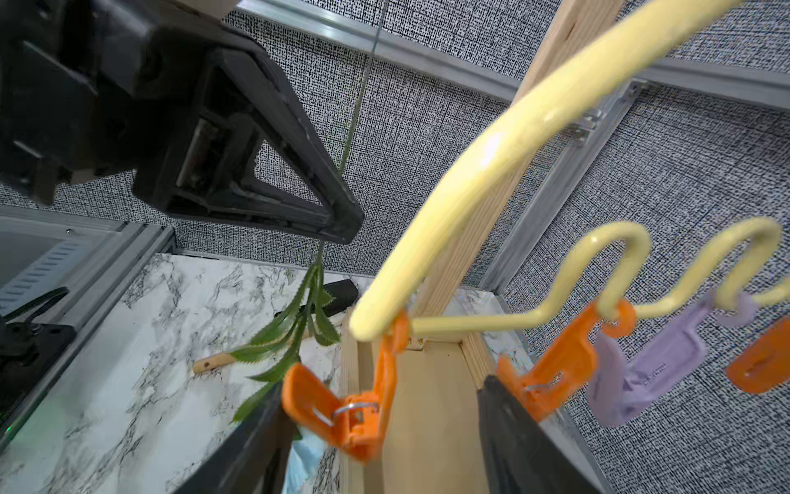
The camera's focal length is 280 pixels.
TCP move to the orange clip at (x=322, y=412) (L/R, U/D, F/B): 2.2 cm to the left, 0.2 cm down, 0.4 cm back
